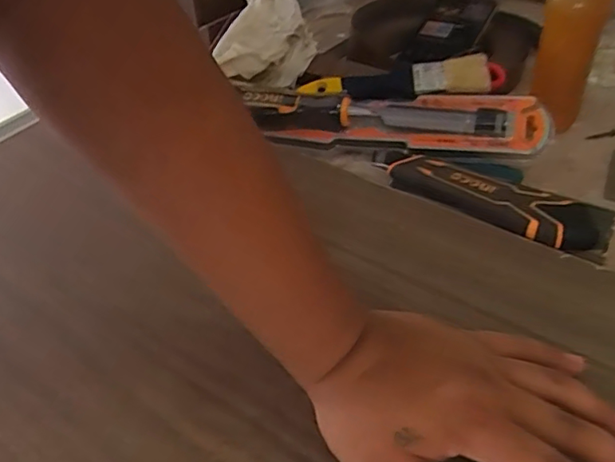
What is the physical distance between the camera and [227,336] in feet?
1.164

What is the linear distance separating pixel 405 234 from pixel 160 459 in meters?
0.227

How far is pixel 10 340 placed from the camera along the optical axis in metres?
0.362

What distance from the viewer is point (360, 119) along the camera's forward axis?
20.99 inches

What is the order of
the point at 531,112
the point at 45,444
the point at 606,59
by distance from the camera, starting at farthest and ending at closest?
the point at 606,59 → the point at 531,112 → the point at 45,444

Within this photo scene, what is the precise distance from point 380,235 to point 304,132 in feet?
0.575

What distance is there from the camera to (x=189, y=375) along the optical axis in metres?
0.344

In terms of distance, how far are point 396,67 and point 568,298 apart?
0.300 meters

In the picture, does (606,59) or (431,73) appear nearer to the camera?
(431,73)

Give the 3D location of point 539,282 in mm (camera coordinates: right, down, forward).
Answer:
(153, 34, 370)

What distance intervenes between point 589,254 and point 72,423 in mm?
359

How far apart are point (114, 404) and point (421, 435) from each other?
0.179 meters

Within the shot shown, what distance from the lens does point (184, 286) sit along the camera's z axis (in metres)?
0.393

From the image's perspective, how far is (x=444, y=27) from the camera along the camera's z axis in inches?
26.96

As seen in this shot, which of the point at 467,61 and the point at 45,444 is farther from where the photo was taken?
the point at 467,61

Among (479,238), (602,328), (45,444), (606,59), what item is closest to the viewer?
(45,444)

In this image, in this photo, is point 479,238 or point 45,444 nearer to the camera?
point 45,444

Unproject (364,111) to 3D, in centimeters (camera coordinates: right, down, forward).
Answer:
(5.4, -11.4, 53.0)

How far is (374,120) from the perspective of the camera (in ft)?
1.735

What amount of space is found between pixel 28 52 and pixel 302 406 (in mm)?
226

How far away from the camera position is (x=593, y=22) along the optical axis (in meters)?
0.498

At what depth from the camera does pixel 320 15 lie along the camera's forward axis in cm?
81.3

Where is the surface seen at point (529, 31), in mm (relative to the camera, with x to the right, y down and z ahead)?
(264, -238, 666)
